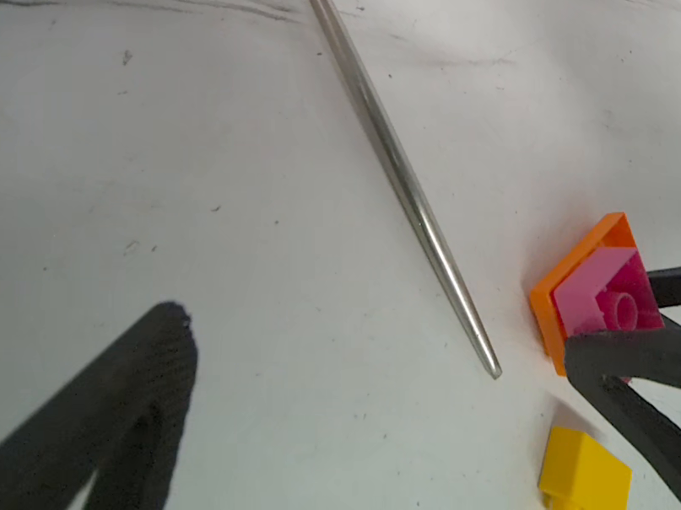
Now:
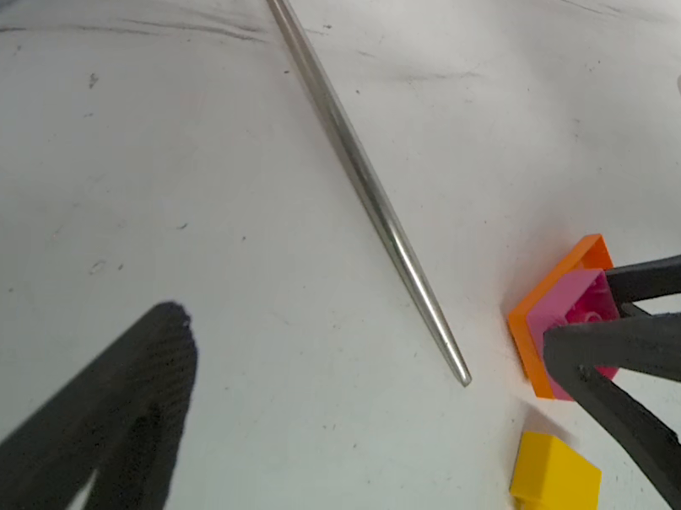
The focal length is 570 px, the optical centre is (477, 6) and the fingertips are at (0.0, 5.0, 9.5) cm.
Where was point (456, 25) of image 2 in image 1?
[488, 10]
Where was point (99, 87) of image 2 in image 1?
[133, 64]
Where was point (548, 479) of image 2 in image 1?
[578, 476]
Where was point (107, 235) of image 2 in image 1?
[140, 216]
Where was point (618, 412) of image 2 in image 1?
[643, 425]
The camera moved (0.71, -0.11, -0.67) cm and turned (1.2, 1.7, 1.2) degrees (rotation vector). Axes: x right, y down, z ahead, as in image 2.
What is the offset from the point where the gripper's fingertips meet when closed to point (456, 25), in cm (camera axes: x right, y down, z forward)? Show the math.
Match in image 1: (488, 10)
Lens distortion: small
Without the rotation = (488, 10) rotated by (-1.2, -1.7, -1.2) degrees = (471, 22)
Disparity in x = 471 - 456 = 15 px
Pixels from centre = 471 - 477 = -6 px
Depth = (focal length * move right - pixels from centre * move ahead) / disparity = (570 * 0.71 - (-6) * (-0.67)) / 15 = (404.7 - 4.02) / 15 = 400.68 / 15 = 26.7 cm
Right of the camera = (x - centre x) * depth / focal length = (456 - 477) * 26.7 / 570 = -1.0 cm
Down from the camera = (y - centre y) * depth / focal length = (25 - 6) * 26.7 / 570 = 0.9 cm
Offset = (right, down, depth) - fingertips = (-1.0, 0.9, 26.7) - (0.0, 5.0, 9.5) = (-1.0, -4.1, 17.2) cm
Between the fingers? no
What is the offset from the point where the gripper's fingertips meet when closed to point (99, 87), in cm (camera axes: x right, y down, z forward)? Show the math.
Match in image 1: (133, 64)
Lens distortion: small
Without the rotation = (133, 64) rotated by (-1.2, -1.7, -1.2) degrees = (110, 85)
Disparity in x = 110 - 99 = 11 px
Pixels from centre = 110 - 477 = -367 px
Depth = (focal length * move right - pixels from centre * move ahead) / disparity = (570 * 0.71 - (-367) * (-0.67)) / 11 = (404.7 - 245.89) / 11 = 158.81 / 11 = 14.4 cm
Right of the camera ~ -9.6 cm
Down from the camera ~ 1.9 cm
Offset = (right, down, depth) - fingertips = (-9.6, 1.9, 14.4) - (0.0, 5.0, 9.5) = (-9.6, -3.1, 4.9) cm
Between the fingers? no
